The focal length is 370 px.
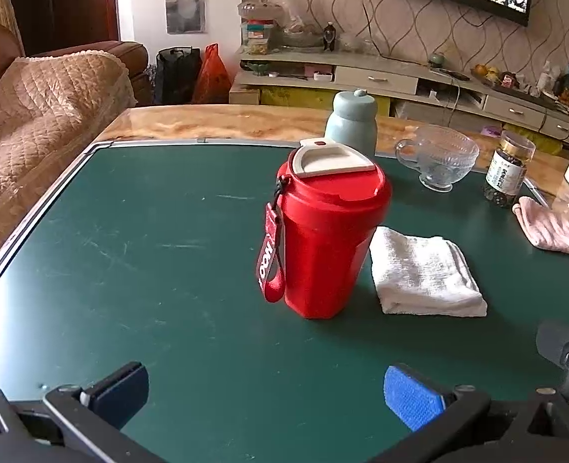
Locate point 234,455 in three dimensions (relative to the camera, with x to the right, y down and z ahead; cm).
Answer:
(-3.6, 16.5, 23.8)

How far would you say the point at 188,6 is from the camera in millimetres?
1873

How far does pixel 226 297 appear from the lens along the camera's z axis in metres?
0.363

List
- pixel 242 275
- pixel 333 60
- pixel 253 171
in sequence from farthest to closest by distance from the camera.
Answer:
pixel 333 60 → pixel 253 171 → pixel 242 275

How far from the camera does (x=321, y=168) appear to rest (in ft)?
0.924

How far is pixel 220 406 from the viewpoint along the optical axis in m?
0.271

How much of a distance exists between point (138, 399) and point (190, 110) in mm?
798

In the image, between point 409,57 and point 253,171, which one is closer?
point 253,171

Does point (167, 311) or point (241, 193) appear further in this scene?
point (241, 193)

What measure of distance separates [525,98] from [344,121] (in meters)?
2.079

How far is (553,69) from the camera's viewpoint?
74.61 inches

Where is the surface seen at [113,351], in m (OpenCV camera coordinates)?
(-0.156, 0.107, 0.302)

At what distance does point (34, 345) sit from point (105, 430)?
1.024 feet

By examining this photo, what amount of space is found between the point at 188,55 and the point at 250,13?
42.1cm

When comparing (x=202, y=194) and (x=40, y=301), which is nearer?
(x=40, y=301)

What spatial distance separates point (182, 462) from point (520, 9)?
2.589 m

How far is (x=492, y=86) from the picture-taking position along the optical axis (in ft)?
6.220

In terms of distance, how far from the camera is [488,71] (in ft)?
6.387

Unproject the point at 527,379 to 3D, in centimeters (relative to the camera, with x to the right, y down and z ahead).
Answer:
(25.1, 14.0, 29.7)

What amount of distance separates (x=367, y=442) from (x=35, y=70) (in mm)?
1594

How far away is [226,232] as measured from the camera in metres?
0.445

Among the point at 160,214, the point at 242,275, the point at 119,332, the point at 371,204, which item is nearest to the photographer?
the point at 371,204

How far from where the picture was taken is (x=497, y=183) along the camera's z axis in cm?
53.7
